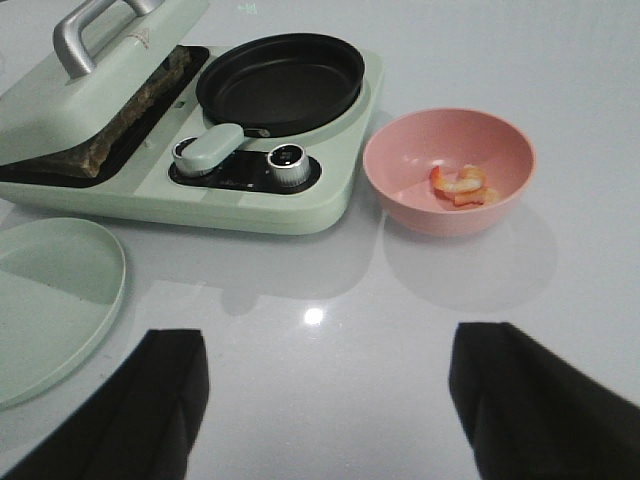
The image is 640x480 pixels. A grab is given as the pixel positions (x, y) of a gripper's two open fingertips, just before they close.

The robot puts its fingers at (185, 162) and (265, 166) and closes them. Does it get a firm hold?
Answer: Yes

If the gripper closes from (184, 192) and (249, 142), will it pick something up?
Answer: Yes

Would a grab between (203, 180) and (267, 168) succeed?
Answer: No

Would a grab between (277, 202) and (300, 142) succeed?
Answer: Yes

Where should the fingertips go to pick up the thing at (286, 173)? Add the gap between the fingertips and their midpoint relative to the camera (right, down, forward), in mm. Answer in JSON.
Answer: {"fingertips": [[257, 177], [322, 163]], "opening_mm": 53, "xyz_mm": [-22, -47, 397]}

